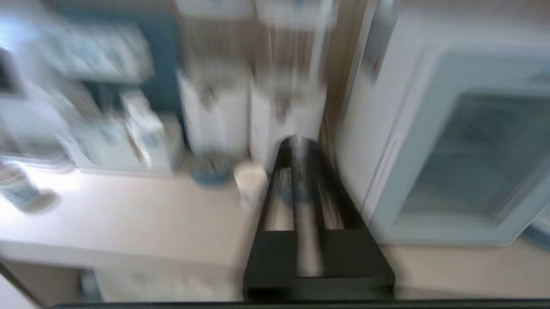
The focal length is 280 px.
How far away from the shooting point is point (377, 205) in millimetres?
565

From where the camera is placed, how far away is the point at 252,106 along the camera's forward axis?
753mm

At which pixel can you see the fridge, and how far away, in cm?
[450,150], 79.9 cm

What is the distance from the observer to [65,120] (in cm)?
73.7

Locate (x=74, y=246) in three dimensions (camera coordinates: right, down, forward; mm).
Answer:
(-428, 192, 591)

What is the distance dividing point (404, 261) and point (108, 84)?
0.90 m

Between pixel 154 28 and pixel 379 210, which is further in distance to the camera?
pixel 154 28

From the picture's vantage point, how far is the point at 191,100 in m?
0.73

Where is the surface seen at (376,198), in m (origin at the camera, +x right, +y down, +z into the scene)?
(0.204, 0.085, 0.564)

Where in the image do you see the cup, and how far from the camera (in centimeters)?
(249, 182), 65.9 centimeters

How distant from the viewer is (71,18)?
2.302 ft

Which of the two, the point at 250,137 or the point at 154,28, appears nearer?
the point at 154,28

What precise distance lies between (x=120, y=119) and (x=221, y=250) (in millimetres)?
475

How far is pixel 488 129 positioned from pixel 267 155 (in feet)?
1.82

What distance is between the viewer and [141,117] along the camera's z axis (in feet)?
2.39

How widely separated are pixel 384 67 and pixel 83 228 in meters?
0.73

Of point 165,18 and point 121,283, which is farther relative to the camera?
point 121,283

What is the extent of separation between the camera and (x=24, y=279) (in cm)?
76.5

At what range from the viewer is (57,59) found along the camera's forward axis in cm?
66.9
